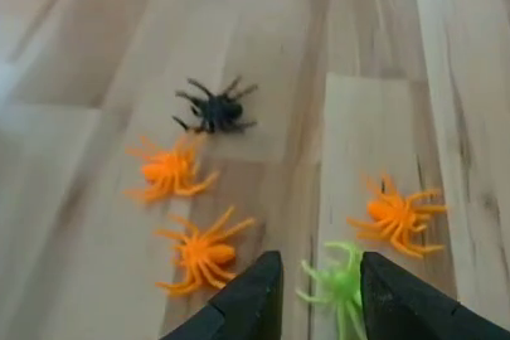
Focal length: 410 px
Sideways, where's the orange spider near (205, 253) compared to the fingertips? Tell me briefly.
For the orange spider near (205, 253): 3.6 cm to the left.
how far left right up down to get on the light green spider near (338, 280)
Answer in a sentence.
Go 0.5 cm to the right and 1.1 cm down.
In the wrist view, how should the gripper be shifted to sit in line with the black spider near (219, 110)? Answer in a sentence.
Translate 3.7 cm to the left and 3.5 cm up.
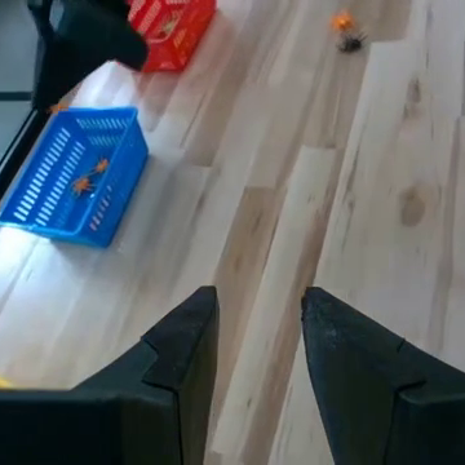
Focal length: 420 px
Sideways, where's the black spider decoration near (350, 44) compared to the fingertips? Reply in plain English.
For the black spider decoration near (350, 44): 12.4 cm to the right.
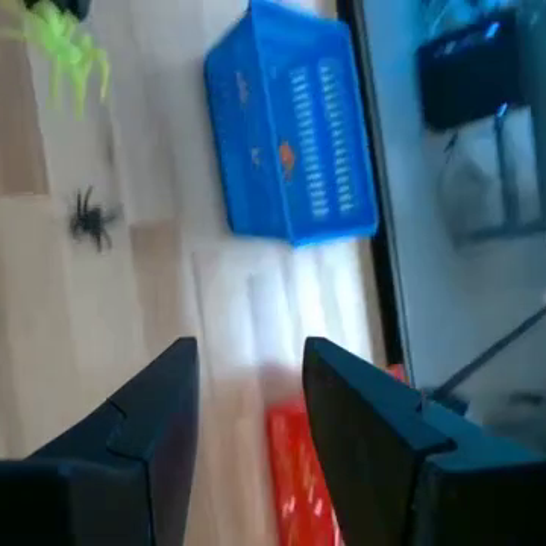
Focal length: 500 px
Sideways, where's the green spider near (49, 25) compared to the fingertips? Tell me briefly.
For the green spider near (49, 25): 5.2 cm to the left.
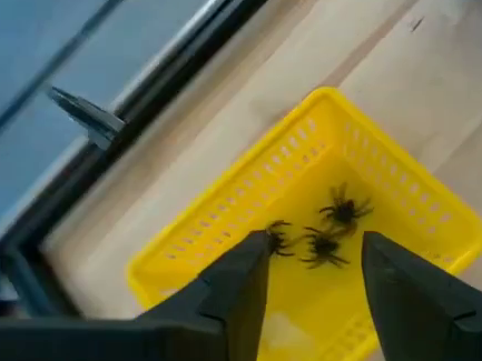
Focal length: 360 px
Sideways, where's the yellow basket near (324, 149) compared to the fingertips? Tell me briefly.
For the yellow basket: 1.4 cm to the right.
